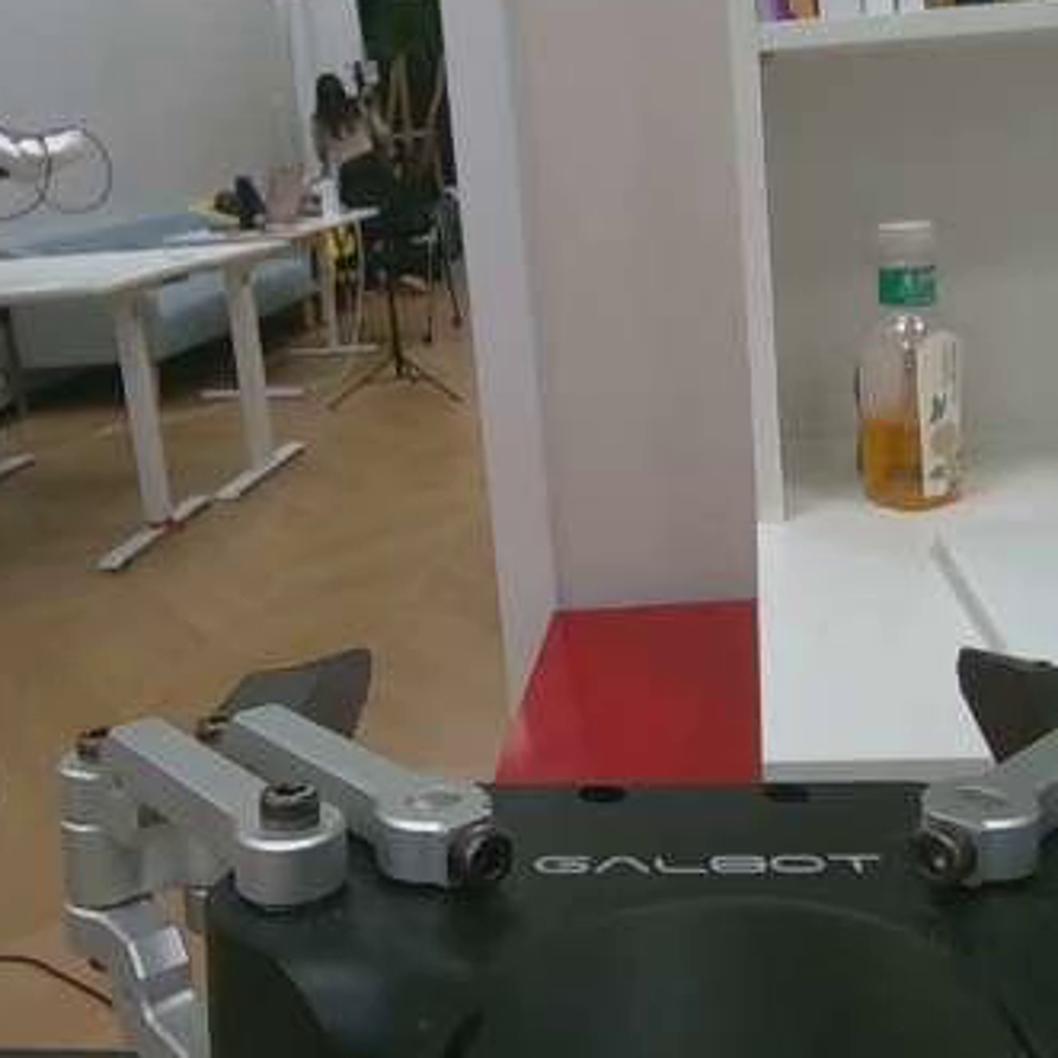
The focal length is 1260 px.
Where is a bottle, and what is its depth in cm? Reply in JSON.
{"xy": [906, 381], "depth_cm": 87.8}
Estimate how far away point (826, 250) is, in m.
1.088
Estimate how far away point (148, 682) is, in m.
2.551
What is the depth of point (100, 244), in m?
4.945
